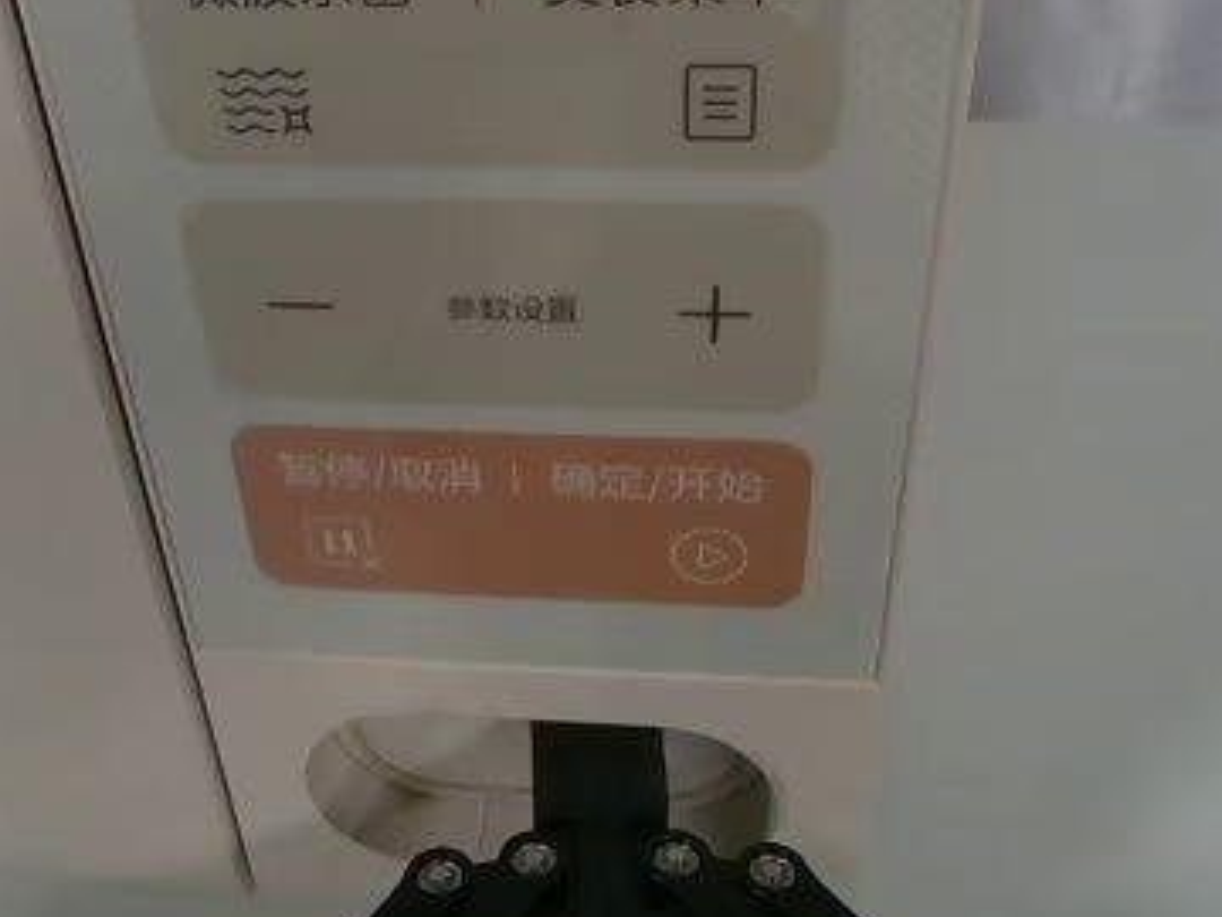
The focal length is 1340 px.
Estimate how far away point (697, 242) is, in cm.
11.8
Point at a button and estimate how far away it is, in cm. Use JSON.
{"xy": [344, 548], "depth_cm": 14.3}
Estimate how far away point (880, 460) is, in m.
0.130
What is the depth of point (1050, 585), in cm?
24.2
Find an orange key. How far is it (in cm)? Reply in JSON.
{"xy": [521, 521], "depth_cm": 13.8}
